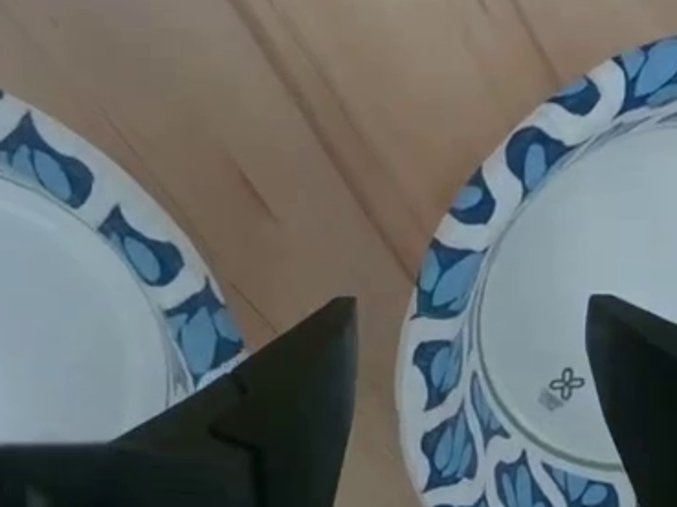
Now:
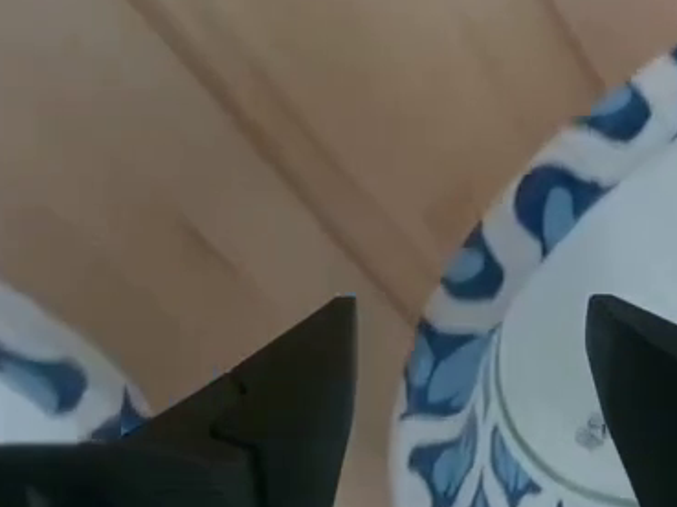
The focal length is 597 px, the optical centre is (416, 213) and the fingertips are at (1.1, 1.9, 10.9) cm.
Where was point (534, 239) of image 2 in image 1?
[518, 183]
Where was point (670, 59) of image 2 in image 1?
[613, 62]
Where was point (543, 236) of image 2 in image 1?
[525, 181]
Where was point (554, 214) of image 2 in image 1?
[532, 165]
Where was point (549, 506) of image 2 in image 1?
[515, 450]
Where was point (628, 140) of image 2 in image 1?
[585, 114]
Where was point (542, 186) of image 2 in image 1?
[524, 142]
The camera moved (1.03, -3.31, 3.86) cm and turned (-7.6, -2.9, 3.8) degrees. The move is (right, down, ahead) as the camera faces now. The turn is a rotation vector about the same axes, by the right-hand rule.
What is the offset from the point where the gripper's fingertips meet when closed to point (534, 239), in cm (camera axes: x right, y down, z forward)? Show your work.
Same point in image 1: (518, 183)
Lens distortion: small
With the camera's turn undone = (518, 183) rotated by (7.6, 2.9, -3.8) degrees = (546, 94)
Disparity in y = 94 - 239 = -145 px
Pixels from centre = 94 - 213 = -119 px
Depth = (focal length × move down - pixels from centre × move ahead) / disparity = (597 × (-3.31) - (-119) × 3.86) / (-145) = (-1976.07 - (-459.34)) / (-145) = -1516.73 / (-145) = 10.5 cm
Right of the camera = (x - centre x) × depth / focal length = (534 - 416) × 10.5 / 597 = 2.1 cm
Down from the camera = (y - centre y) × depth / focal length = (239 - 213) × 10.5 / 597 = 0.5 cm
From the fingertips = (right, down, depth) - fingertips = (2.1, 0.5, 10.5) - (1.1, 1.9, 10.9) = (1.0, -1.4, -0.4) cm
Is that point where the fingertips would close? maybe
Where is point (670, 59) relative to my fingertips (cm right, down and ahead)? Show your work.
Same point in image 1: (613, 62)
Lens distortion: small
With the camera's turn undone = (613, 62) rotated by (7.6, 2.9, -3.8) degrees = (643, -44)
Disparity in y = -44 - 59 = -103 px
Pixels from centre = -44 - 213 = -257 px
Depth = (focal length × move down - pixels from centre × move ahead) / disparity = (597 × (-3.31) - (-257) × 3.86) / (-103) = (-1976.07 - (-992.02)) / (-103) = -984.05 / (-103) = 9.6 cm
Right of the camera = (x - centre x) × depth / focal length = (670 - 416) × 9.6 / 597 = 4.1 cm
Down from the camera = (y - centre y) × depth / focal length = (59 - 213) × 9.6 / 597 = -2.5 cm
From the fingertips = (right, down, depth) - fingertips = (4.1, -2.5, 9.6) - (1.1, 1.9, 10.9) = (3.0, -4.4, -1.3) cm
Is that point where the fingertips would close? no
